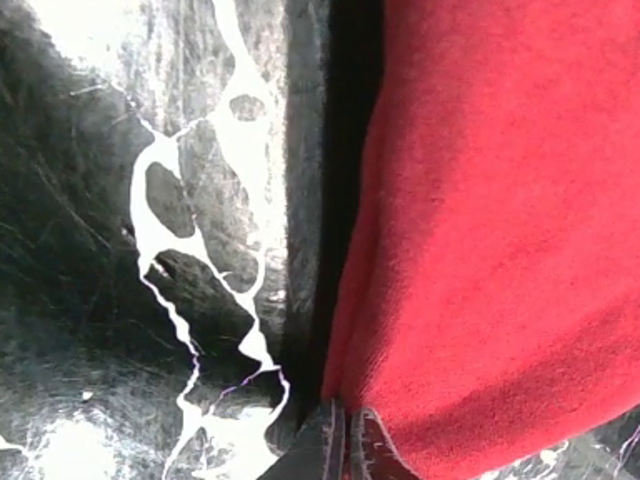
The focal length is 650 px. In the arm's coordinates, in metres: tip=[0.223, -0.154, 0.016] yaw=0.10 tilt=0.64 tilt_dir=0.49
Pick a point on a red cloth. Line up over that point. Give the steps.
Red cloth: at (630, 127)
Where the gripper would land: (338, 410)
Error right in the picture: about 0.079 m
Error up in the picture: about 0.054 m
Picture right, in the arm's axes = (cos(yaw), sin(yaw)) = (cos(0.10), sin(0.10)) = (0.995, 0.100)
Picture up, in the arm's axes = (-sin(yaw), cos(yaw)) = (-0.100, 0.995)
Move = error right * picture right + error up * picture up = 0.079 * (0.995, 0.100) + 0.054 * (-0.100, 0.995) = (0.073, 0.062) m
Goal = tip + move = (0.223, -0.154) + (0.073, 0.062) = (0.296, -0.092) m
Distance to move = sqrt(0.073^2 + 0.062^2) = 0.096 m
Already lined up (within 0.02 m)? 0.096 >= 0.02, so no
